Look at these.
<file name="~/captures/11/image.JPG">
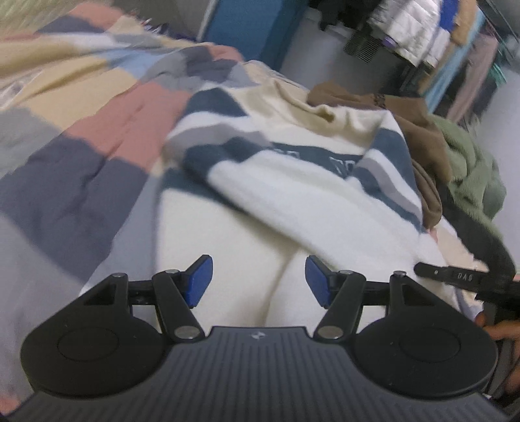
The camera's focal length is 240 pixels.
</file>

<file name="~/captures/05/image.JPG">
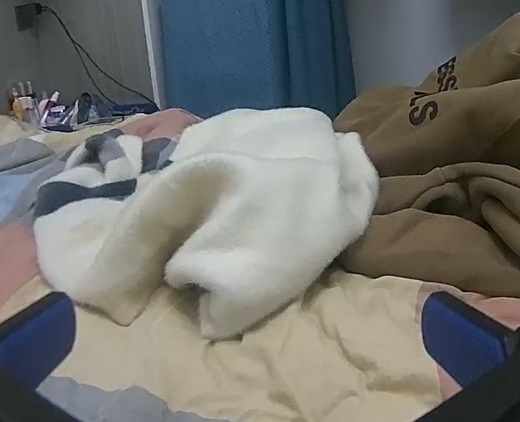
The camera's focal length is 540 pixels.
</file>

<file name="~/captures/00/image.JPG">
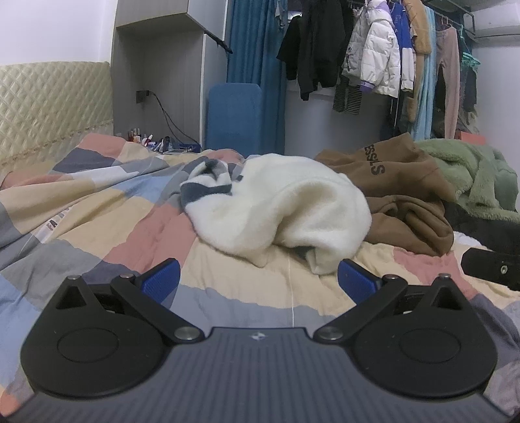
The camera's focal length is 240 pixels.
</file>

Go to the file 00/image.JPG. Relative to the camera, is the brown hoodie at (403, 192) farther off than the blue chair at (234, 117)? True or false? False
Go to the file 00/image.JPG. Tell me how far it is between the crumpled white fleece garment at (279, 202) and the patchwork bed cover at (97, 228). Around 413 millimetres.
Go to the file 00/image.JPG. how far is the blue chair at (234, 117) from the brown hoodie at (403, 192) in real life My estimate is 1297 millimetres.
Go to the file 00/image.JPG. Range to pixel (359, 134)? I'd say 2362 millimetres.
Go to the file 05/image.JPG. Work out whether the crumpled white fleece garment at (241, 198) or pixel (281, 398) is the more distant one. The farther one is the crumpled white fleece garment at (241, 198).
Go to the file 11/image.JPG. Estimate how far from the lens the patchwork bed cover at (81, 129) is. About 286 millimetres.
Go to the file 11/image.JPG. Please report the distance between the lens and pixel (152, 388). The depth is 37 millimetres.
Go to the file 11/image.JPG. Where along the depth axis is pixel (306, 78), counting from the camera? Pixel (306, 78) sits about 2256 millimetres away.
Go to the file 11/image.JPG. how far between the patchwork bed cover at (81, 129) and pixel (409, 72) Best guess: 1879 millimetres.
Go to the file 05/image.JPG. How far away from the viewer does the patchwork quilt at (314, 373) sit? Approximately 418 millimetres.
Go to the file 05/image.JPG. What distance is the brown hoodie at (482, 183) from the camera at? Roughly 559 millimetres.
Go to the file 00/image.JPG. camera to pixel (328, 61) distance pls Its depth is about 1269 millimetres.
